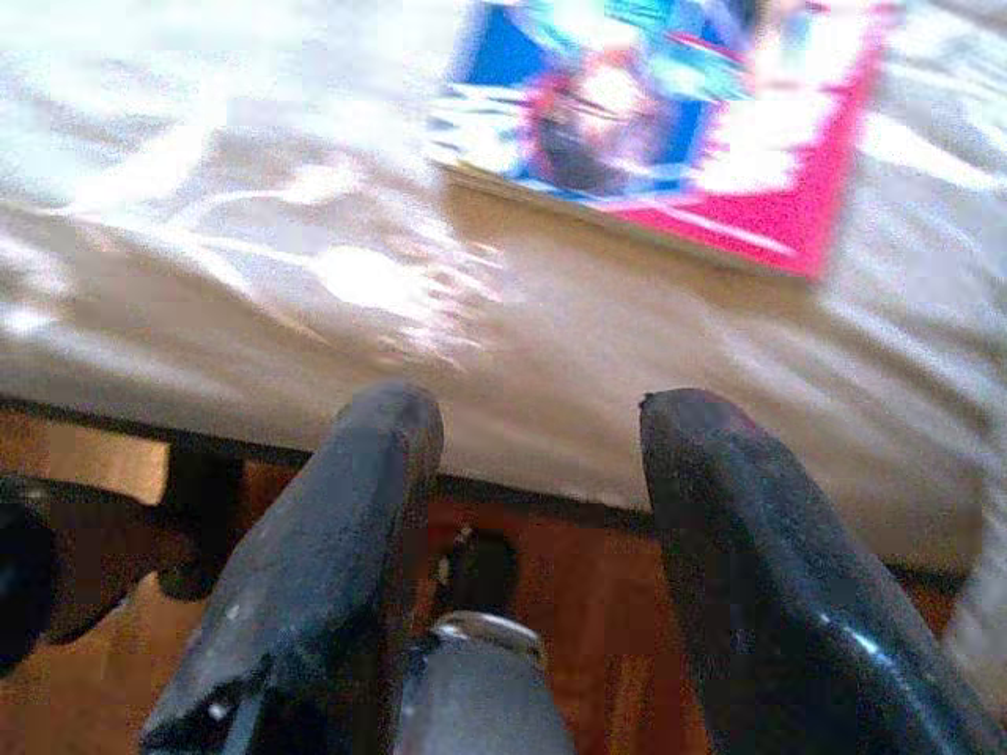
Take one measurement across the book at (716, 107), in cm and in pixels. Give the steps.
Real span ≈ 13.1 cm
Edges: (462, 39), (853, 144)
Span in pixels = √((853 − 462)² + (144 − 39)²) = 405 px
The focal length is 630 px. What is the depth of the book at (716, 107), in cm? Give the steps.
Distance from the camera = focal length × real span ÷ span in pixels = 630 × 13.1 ÷ 405 = 20.4 cm
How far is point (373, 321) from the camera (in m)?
0.217
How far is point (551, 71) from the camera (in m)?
0.202
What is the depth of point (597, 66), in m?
0.201
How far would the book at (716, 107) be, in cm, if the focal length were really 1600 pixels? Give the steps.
Distance from the camera = focal length × real span ÷ span in pixels = 1600 × 13.1 ÷ 405 = 51.8 cm
